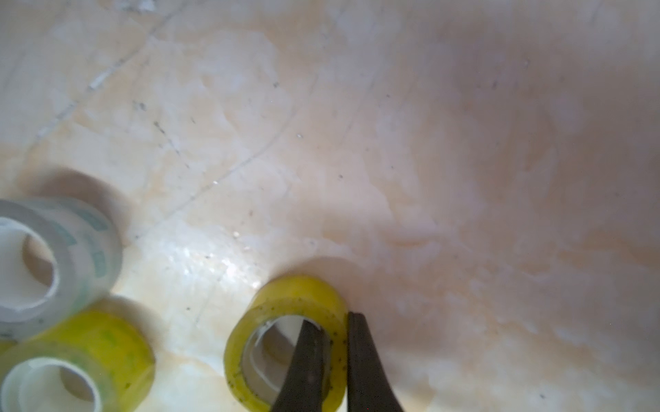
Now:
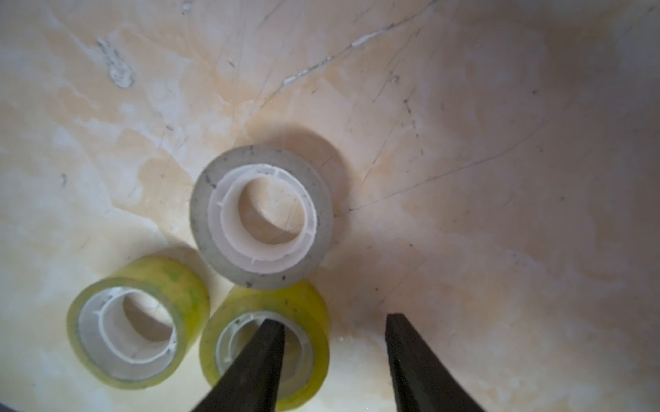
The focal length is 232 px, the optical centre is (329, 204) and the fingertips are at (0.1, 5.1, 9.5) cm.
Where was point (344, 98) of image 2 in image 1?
[99, 135]
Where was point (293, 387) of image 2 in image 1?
out of view
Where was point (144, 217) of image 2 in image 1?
out of view
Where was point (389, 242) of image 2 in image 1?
[185, 259]
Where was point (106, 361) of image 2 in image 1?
out of view
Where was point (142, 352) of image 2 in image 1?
out of view
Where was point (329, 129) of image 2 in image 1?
[93, 166]
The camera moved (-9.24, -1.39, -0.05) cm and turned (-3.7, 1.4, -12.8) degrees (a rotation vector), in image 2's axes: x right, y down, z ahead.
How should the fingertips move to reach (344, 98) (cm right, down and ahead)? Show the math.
In image 1: (99, 135)
Lens distortion: small
With the camera's turn undone = (99, 135) rotated by (3.7, -1.4, 12.8) degrees = (105, 63)
Shift in x = 105 − 344 = -239 px
Pixels from centre = 105 − 329 = -224 px
Depth = (focal length × move right − pixels from centre × move ahead) ÷ shift = (232 × (-9.24) − (-224) × (-0.05)) ÷ (-239) = (-2143.68 − 11.2) ÷ (-239) = -2154.88 ÷ (-239) = 9.0 cm
Right of the camera ≈ 0.6 cm
Down from the camera ≈ -3.8 cm
From the fingertips = (right, down, depth) − fingertips = (0.6, -3.8, 9.0) − (0.1, 5.1, 9.5) = (0.5, -8.9, -0.5) cm
Between the fingers? no
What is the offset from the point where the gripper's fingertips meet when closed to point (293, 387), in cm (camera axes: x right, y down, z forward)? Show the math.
In image 1: out of view, so can't triangulate
Depth ≈ 8.5 cm
Right of the camera ≈ -1.4 cm
Down from the camera ≈ 6.3 cm
From the fingertips = (right, down, depth) − fingertips = (-1.4, 6.3, 8.5) − (0.1, 5.1, 9.5) = (-1.5, 1.2, -1.0) cm
Between the fingers? yes
